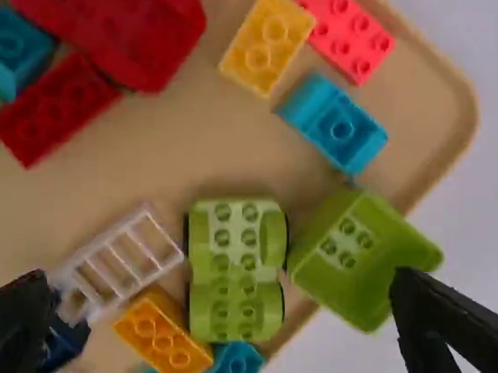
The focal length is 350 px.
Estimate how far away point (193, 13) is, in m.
0.178
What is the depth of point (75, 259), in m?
0.222
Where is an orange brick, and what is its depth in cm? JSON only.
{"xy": [160, 332], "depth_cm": 21.9}
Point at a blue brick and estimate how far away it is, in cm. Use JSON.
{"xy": [336, 124], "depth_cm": 19.8}
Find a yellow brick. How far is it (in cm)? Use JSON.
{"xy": [267, 40], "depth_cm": 18.6}
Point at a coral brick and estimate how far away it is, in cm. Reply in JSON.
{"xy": [345, 26], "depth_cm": 19.9}
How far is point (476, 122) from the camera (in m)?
0.222
